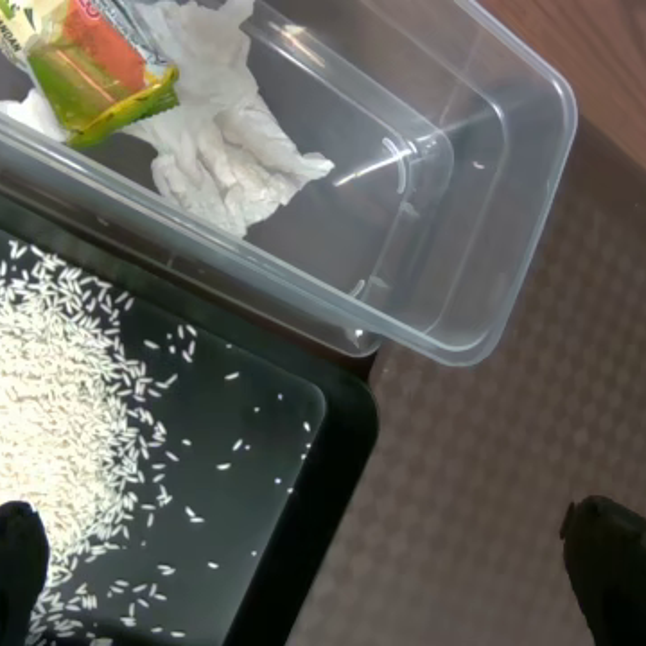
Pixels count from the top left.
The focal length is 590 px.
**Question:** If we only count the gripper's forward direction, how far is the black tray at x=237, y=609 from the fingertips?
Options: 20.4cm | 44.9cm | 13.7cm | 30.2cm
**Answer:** 13.7cm

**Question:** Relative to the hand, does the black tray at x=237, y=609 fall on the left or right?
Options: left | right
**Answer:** left

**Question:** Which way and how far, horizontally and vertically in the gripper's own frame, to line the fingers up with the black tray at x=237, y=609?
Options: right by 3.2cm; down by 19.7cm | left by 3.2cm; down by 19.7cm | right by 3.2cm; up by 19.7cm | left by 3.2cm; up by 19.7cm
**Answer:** left by 3.2cm; down by 19.7cm

